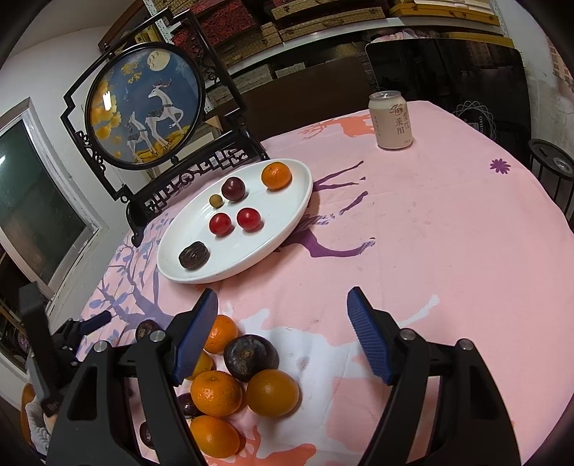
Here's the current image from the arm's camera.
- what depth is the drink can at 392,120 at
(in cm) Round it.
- About 27 cm
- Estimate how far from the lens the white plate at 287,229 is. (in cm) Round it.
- About 22 cm
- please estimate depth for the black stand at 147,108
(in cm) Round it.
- About 36 cm
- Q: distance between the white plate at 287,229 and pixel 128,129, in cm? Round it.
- About 45 cm
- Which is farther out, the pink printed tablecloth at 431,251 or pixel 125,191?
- Pixel 125,191
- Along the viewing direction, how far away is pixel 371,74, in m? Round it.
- About 0.78 m
